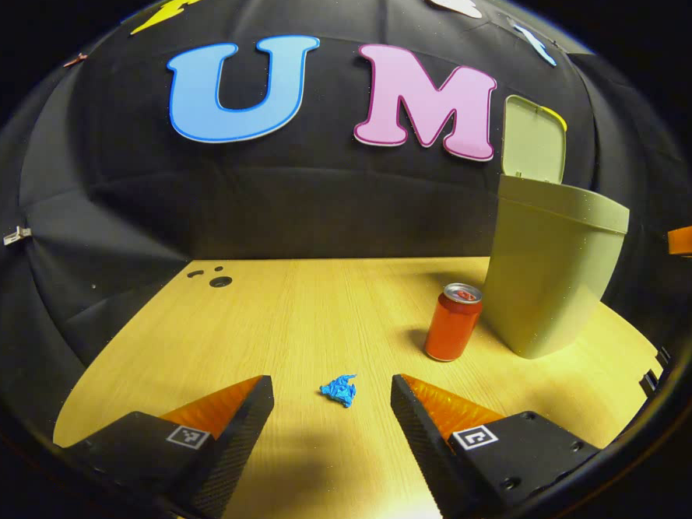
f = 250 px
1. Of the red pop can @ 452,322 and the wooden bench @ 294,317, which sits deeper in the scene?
the wooden bench
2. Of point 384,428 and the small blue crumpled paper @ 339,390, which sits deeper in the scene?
the small blue crumpled paper @ 339,390
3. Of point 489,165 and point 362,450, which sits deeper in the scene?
point 489,165
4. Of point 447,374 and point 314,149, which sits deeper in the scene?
point 314,149
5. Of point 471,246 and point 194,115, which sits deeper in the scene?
point 471,246
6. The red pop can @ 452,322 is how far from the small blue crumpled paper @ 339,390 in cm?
approx. 17.2 cm
